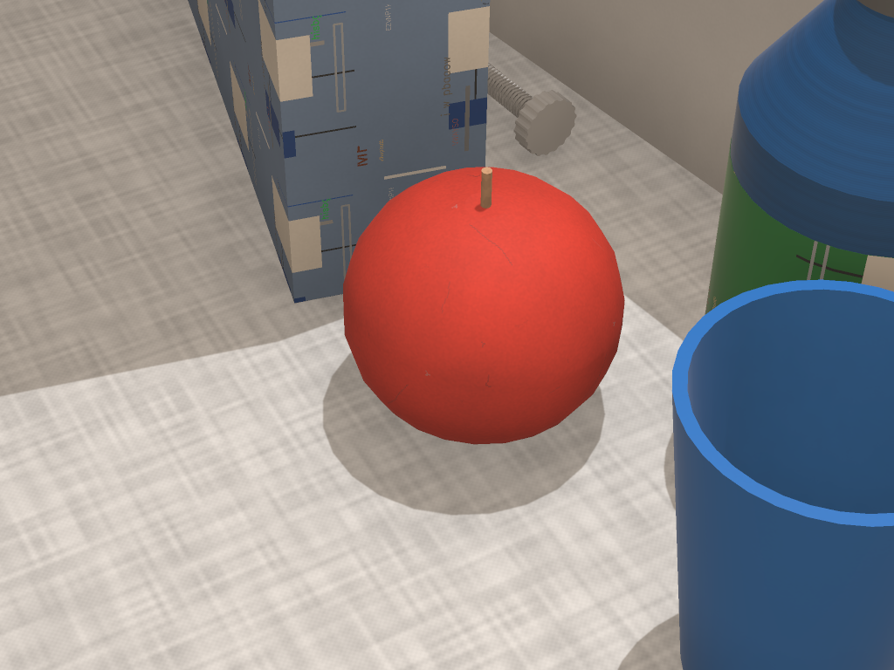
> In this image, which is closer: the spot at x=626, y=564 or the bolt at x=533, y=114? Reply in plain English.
Checking the spot at x=626, y=564 against the bolt at x=533, y=114, the one with less depth is the spot at x=626, y=564.
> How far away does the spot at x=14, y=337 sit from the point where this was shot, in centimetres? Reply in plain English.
The spot at x=14, y=337 has a depth from the camera of 46.9cm.
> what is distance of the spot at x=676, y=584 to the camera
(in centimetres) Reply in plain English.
The camera sees the spot at x=676, y=584 at a depth of 41.0cm.
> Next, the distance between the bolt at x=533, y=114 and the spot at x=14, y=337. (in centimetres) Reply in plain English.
The actual distance between the bolt at x=533, y=114 and the spot at x=14, y=337 is close to 16.3cm.
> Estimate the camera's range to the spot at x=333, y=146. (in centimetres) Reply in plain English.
The spot at x=333, y=146 appears at a camera distance of 44.7cm.
